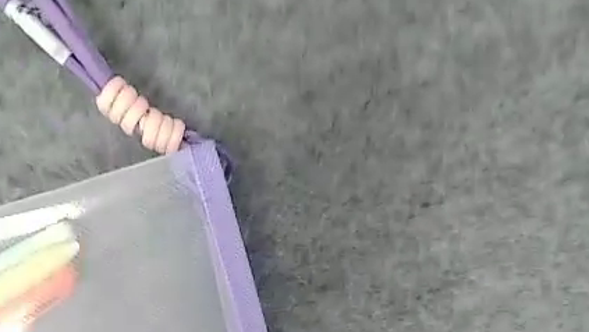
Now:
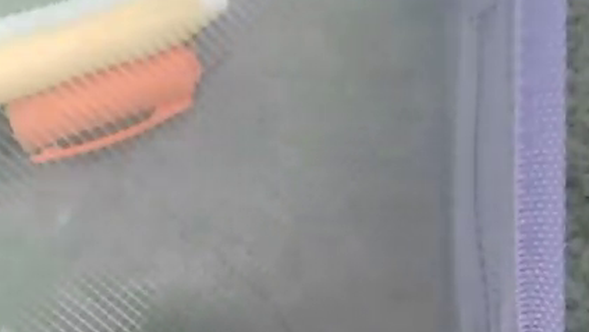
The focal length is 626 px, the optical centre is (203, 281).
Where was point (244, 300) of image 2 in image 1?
out of view
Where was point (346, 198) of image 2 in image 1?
[175, 315]
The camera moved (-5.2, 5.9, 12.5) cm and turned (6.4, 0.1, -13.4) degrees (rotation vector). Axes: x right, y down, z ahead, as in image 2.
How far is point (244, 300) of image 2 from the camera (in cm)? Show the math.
In image 1: out of view, so can't triangulate
Depth ≈ 13.9 cm
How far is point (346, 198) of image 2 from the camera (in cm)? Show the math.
In image 1: (175, 315)
Lens distortion: small
Corrected for the turn = (175, 315) rotated by (-6.4, -0.1, 13.4) degrees = (158, 378)
Parallax in x = 158 - 346 = -188 px
Pixels from centre = 158 - 203 = -45 px
Depth = (focal length * move right - pixels from centre * move ahead) / parallax = (626 * (-5.2) - (-45) * 12.5) / (-188) = (-3255.2 - (-562.5)) / (-188) = -2692.7 / (-188) = 14.3 cm
